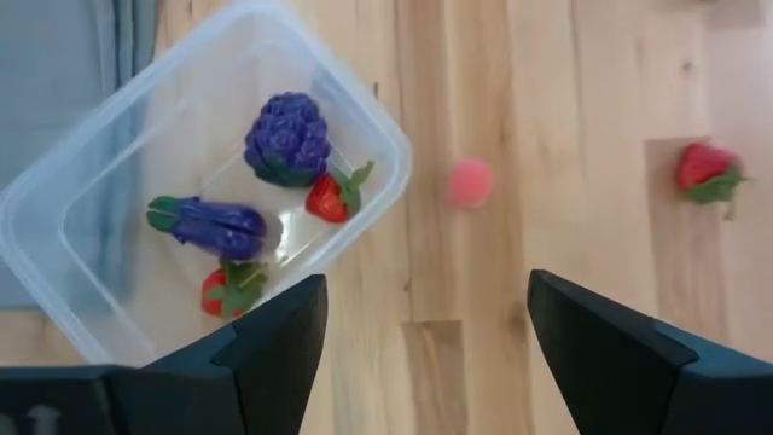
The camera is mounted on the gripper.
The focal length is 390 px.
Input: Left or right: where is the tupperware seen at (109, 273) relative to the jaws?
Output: Left.
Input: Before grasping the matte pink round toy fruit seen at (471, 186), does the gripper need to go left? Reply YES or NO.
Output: NO.
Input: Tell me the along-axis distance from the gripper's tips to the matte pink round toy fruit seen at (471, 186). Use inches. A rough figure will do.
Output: 6 in.
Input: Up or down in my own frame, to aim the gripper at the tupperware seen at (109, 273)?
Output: Down.
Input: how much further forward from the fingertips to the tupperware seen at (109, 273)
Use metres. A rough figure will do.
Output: 0.12 m.
